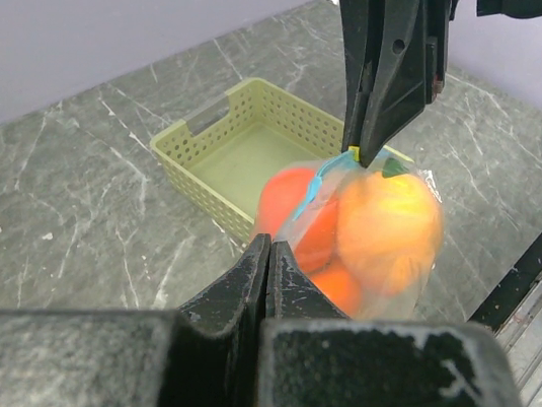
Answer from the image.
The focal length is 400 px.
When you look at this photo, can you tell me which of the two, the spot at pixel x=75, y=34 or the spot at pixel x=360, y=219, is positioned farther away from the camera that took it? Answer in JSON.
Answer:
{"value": "spot at pixel x=75, y=34"}
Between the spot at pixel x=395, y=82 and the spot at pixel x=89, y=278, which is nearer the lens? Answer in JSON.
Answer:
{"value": "spot at pixel x=395, y=82"}
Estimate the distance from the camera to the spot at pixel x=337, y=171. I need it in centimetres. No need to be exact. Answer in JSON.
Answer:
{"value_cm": 27}
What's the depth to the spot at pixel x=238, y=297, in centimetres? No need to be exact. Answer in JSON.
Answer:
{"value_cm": 9}
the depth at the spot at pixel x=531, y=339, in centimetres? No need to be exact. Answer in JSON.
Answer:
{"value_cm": 44}
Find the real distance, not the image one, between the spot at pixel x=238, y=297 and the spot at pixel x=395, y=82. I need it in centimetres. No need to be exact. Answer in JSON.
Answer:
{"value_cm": 23}
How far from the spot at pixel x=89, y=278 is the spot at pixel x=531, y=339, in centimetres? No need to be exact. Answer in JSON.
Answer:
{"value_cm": 53}
